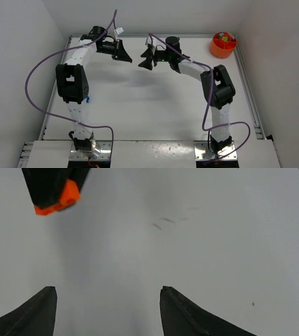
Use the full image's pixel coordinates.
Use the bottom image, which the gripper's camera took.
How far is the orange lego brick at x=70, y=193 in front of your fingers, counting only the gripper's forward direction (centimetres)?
3.3 centimetres

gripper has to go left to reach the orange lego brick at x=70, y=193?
yes

